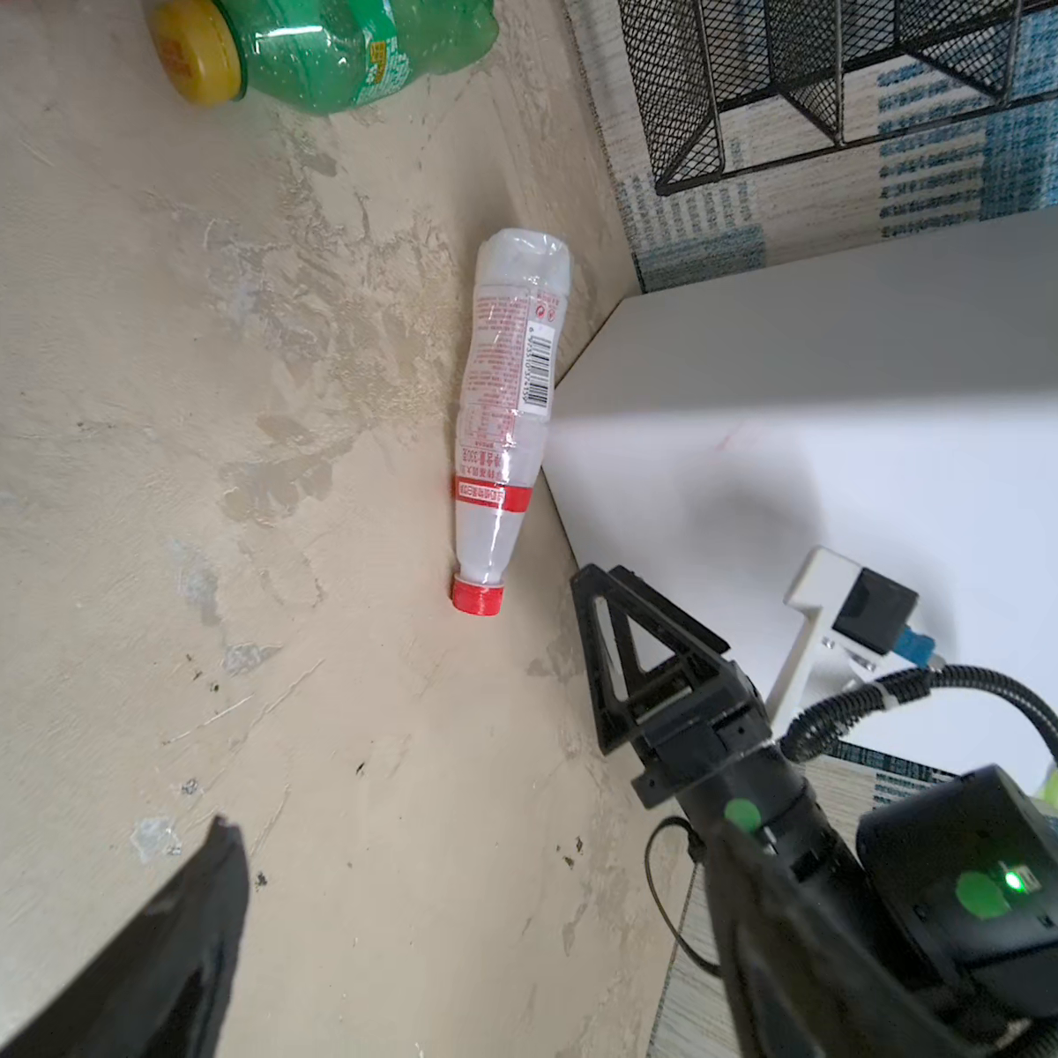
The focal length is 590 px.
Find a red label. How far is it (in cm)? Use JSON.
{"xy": [483, 494], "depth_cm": 33.2}
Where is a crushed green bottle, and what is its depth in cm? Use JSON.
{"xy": [330, 56], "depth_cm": 22.9}
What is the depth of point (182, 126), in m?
0.228
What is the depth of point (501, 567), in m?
0.349
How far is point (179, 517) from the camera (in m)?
0.234
